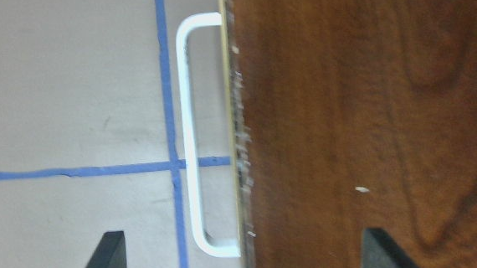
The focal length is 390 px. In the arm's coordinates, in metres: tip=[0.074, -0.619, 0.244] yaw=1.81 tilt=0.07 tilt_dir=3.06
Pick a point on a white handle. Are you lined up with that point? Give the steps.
White handle: at (192, 138)
Spot straight below the gripper: (219, 140)
Gap right in the image ≈ -0.030 m
Gap up in the image ≈ 0.002 m
Image right, in the arm's axes = (cos(yaw), sin(yaw)) = (cos(1.81), sin(1.81)) = (-0.237, 0.972)
Image up, in the arm's axes = (-sin(yaw), cos(yaw)) = (-0.972, -0.237)
Move = gap right × image right + gap up × image up = -0.030 × (-0.237, 0.972) + 0.002 × (-0.972, -0.237) = (0.005, -0.030) m
Goal = tip + move = (0.074, -0.619) + (0.005, -0.030) = (0.079, -0.649) m
Length of the move = √(0.005² + (-0.030)²) = 0.030 m
Lined up (within 0.02 m)? 0.030 ≥ 0.02, so no
